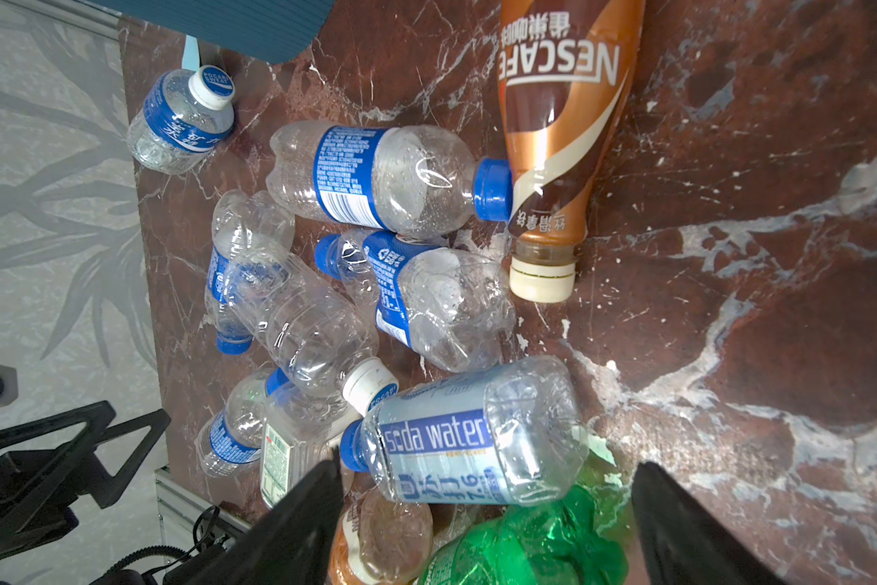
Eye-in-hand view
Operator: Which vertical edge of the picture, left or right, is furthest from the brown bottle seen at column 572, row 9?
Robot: Left.
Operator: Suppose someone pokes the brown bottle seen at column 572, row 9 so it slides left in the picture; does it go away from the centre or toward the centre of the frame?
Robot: Toward the centre.
